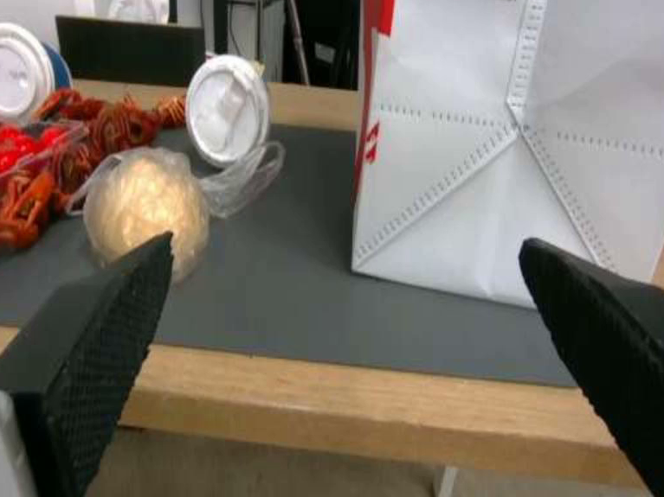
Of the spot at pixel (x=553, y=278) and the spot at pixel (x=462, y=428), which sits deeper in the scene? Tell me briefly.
Looks like the spot at pixel (x=462, y=428).
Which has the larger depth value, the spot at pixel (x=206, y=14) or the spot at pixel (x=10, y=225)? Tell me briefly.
the spot at pixel (x=206, y=14)
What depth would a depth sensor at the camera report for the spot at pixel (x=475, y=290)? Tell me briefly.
Close to 0.31 meters.
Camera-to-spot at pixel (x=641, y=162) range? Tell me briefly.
Estimated at 0.26 meters.
